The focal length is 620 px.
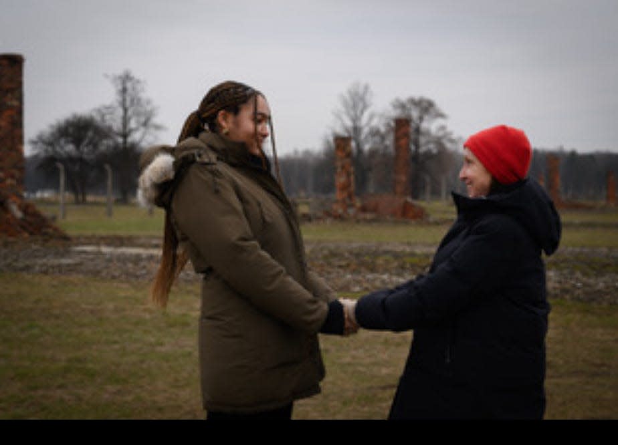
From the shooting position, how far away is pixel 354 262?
40.0 ft

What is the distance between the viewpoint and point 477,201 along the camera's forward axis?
220cm

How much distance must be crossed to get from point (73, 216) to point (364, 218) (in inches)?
656

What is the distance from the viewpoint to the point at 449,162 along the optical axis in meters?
62.5

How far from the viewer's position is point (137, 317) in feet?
24.2

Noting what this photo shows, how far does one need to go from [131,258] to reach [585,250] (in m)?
10.7

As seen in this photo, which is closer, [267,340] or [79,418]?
[267,340]

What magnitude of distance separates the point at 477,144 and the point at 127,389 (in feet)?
12.1

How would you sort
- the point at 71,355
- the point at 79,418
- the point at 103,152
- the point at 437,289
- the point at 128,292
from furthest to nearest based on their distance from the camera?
the point at 103,152, the point at 128,292, the point at 71,355, the point at 79,418, the point at 437,289

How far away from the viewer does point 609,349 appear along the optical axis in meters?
6.12

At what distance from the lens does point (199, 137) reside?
2510 millimetres

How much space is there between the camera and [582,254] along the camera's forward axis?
14219 mm

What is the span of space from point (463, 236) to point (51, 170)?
55152 mm

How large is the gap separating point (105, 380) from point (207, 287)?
319 centimetres

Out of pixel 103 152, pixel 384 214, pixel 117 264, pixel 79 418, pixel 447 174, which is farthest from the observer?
pixel 447 174

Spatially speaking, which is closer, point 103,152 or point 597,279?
point 597,279

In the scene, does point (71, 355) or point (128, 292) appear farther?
point (128, 292)

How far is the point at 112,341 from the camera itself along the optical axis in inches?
248

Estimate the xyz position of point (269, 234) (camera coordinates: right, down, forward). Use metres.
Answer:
(-0.15, 0.05, 2.41)

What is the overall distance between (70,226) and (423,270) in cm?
1803

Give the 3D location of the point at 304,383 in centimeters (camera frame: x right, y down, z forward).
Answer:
(-2, 64, 248)

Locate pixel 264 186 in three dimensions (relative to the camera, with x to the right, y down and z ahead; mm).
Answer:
(-179, -147, 2504)

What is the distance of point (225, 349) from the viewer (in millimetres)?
2307
